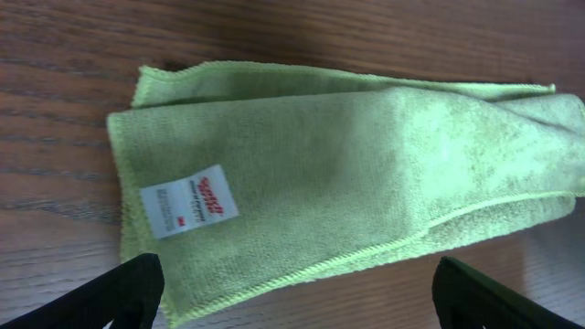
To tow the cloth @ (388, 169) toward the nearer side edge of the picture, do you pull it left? no
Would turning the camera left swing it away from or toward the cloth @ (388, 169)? away from
